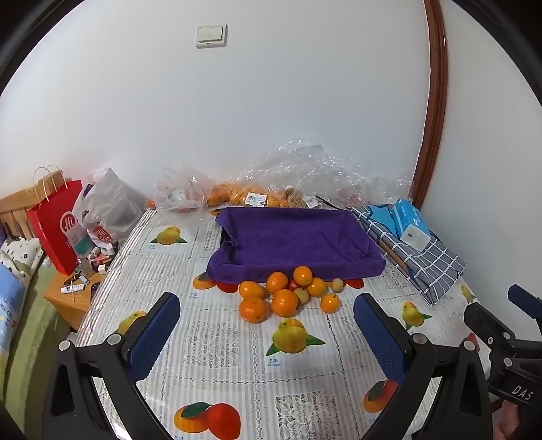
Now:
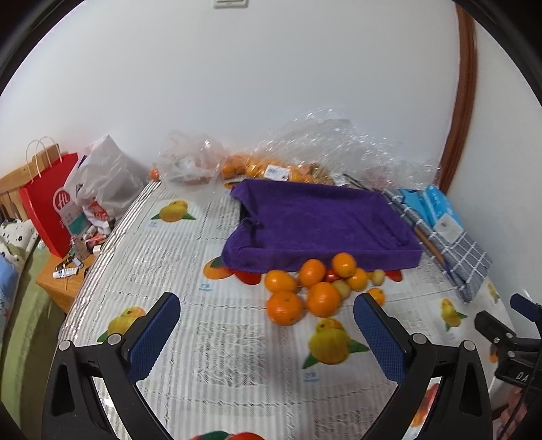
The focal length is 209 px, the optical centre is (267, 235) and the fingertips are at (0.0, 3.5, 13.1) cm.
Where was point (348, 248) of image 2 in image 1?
[312, 261]
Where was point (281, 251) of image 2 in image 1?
[253, 266]
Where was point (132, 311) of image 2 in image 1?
[138, 314]
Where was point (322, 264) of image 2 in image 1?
[285, 275]
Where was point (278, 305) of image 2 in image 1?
[247, 306]
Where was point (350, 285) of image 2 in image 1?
[308, 292]
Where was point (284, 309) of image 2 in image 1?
[251, 309]
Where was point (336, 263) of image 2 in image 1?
[296, 275]
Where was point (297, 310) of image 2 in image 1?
[262, 311]
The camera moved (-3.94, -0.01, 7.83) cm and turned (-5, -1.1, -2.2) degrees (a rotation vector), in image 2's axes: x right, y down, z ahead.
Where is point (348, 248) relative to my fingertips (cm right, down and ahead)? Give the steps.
Match in image 1: (312, 261)
Lens distortion: too large to triangulate
Depth ≈ 33.9 cm
Right of the camera ≈ 13.9 cm
Down from the camera ≈ 2.3 cm
From the fingertips = (right, down, depth) − fingertips = (13.9, 2.3, 33.9) − (0.0, 3.5, 13.1) = (13.9, -1.2, 20.8) cm
If I closed now, would that point be between the fingertips? no
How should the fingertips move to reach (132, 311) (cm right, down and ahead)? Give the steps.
Match in image 1: (138, 314)
Lens distortion: too large to triangulate
Depth ≈ 21.3 cm
Right of the camera ≈ -17.2 cm
Down from the camera ≈ 9.8 cm
From the fingertips = (right, down, depth) − fingertips = (-17.2, 9.8, 21.3) − (0.0, 3.5, 13.1) = (-17.2, 6.3, 8.2) cm
If I closed now, would that point be between the fingertips? no
